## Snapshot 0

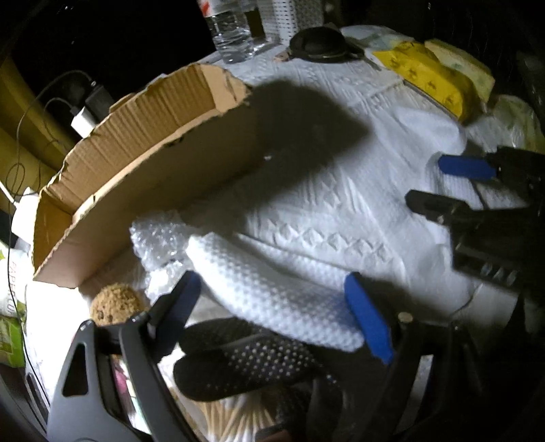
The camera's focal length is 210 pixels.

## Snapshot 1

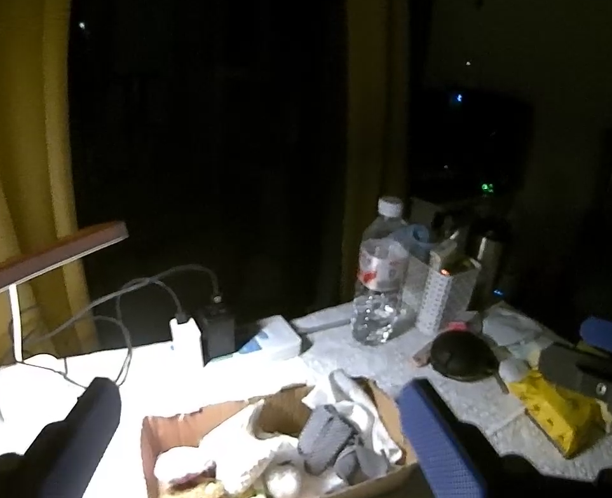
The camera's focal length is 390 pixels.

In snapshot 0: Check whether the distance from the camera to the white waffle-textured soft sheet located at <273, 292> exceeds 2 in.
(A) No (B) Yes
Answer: B
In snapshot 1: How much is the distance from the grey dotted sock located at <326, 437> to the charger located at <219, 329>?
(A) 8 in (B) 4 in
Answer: A
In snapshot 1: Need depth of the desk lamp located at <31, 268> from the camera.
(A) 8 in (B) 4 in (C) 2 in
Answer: A
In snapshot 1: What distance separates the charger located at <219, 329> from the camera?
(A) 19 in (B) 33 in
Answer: A
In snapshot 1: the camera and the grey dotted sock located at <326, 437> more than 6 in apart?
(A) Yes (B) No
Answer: A
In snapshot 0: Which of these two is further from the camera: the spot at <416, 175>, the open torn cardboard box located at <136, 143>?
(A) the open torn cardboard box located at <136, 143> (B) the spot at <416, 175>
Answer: A
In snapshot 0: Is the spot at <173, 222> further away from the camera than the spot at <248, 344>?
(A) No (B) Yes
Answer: B
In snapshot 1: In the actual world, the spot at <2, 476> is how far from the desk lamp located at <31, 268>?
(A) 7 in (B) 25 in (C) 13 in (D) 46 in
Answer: A
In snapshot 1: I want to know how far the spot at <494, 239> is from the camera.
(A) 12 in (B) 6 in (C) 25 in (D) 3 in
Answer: C
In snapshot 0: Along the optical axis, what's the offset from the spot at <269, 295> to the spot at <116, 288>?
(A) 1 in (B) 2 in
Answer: A
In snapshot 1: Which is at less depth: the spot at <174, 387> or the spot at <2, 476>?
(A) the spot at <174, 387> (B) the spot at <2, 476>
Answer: B
